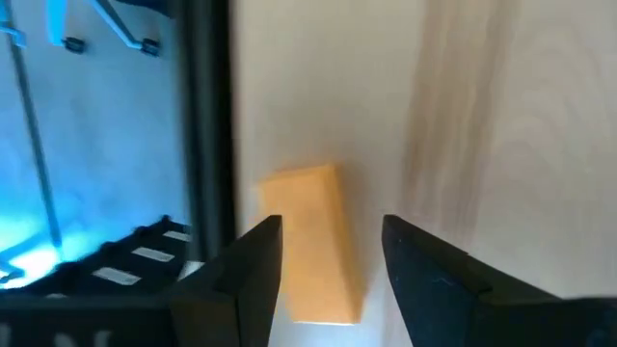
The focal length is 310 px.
Which is closer: point (496, 91), point (263, 165)?
[1] point (263, 165) [2] point (496, 91)
-> 2
Please give distance of point (496, 91) from point (149, 290).
[1] 11.5 inches [2] 22.4 inches [3] 84.8 inches [4] 43.5 inches
-> 1
In this photo, does point (493, 30) lie less than 9 inches from the point the shot was taken from?
[1] No [2] Yes
-> 2
Depth estimate for point (301, 301), please.
[1] 4.8 inches [2] 7.5 inches
-> 1
Is distance camera to point (483, 219) smaller than 3.1 inches?
[1] No [2] Yes
-> 1
Tell me if point (149, 290) is nearer to the camera than 5.9 inches.
[1] Yes [2] No
-> 2
Please determine how far apart point (263, 165) and point (483, 219) are.
[1] 1.7 inches [2] 3.5 inches [3] 0.8 inches [4] 7.2 inches
-> 2
Between point (493, 30) and point (301, 301), what's the distance?
[1] 9.3 inches [2] 13.4 inches [3] 6.5 inches [4] 4.5 inches
-> 4
